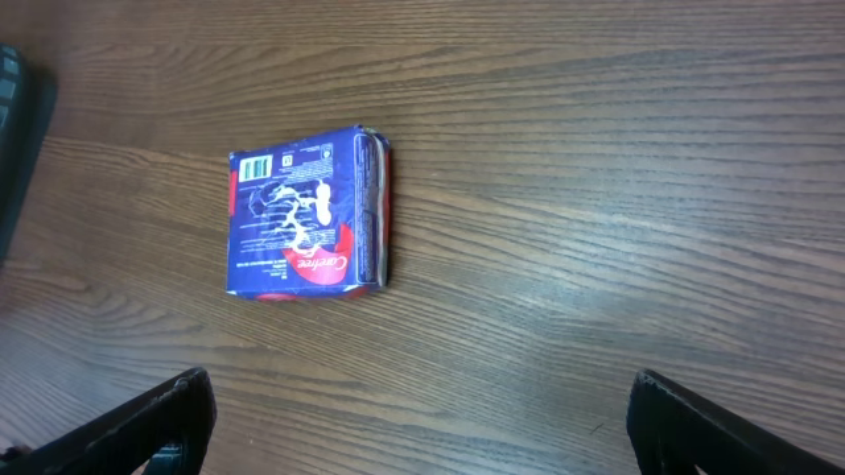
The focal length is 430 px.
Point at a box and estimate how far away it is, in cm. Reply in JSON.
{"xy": [309, 199], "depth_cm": 31.1}
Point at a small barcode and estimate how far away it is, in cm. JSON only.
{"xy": [256, 165], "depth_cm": 33.6}
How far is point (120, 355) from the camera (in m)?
0.449
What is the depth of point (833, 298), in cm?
24.3
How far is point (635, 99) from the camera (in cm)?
29.7
